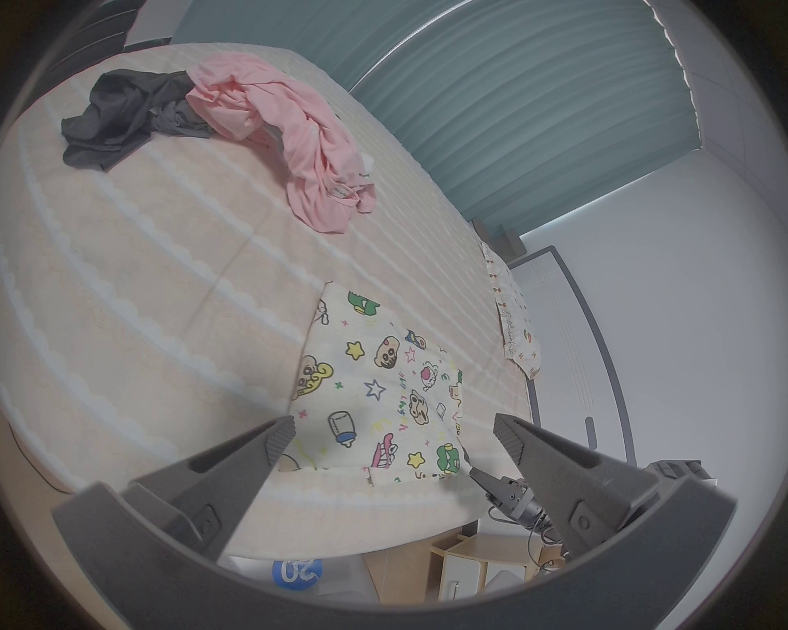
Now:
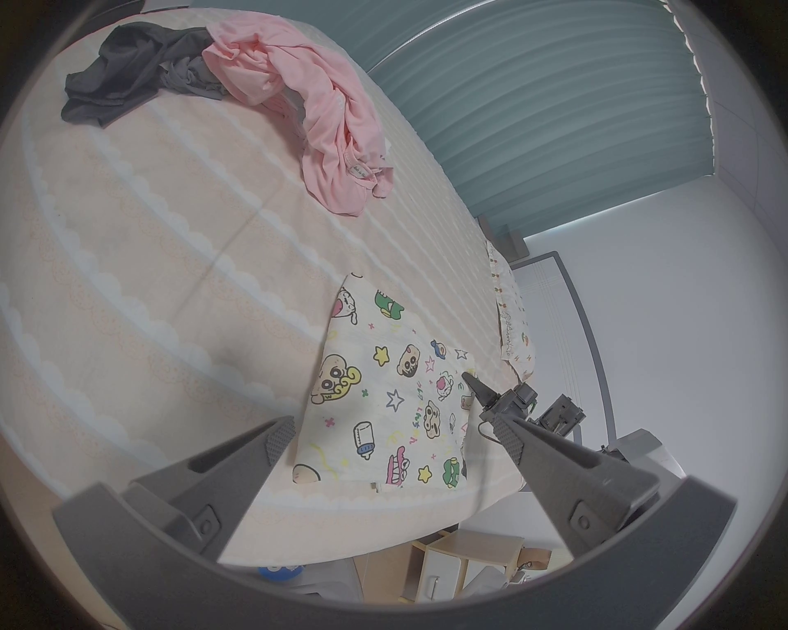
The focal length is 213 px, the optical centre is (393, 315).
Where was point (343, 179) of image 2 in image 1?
[324, 200]
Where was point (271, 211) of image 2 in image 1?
[262, 237]
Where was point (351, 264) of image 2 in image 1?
[339, 277]
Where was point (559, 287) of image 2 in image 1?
[559, 281]
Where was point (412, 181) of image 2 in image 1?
[398, 193]
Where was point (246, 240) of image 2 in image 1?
[241, 264]
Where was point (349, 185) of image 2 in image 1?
[331, 205]
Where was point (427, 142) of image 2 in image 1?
[414, 152]
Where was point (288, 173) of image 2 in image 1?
[275, 200]
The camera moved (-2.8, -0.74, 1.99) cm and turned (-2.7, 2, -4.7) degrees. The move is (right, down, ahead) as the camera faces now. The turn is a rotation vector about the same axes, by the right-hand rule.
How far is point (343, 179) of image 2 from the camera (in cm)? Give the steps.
Match in image 1: (324, 200)
Lens distortion: too large to triangulate
Depth ~ 24.8 cm
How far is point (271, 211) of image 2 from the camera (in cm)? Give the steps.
Match in image 1: (262, 237)
Lens distortion: too large to triangulate
Depth ~ 20.0 cm
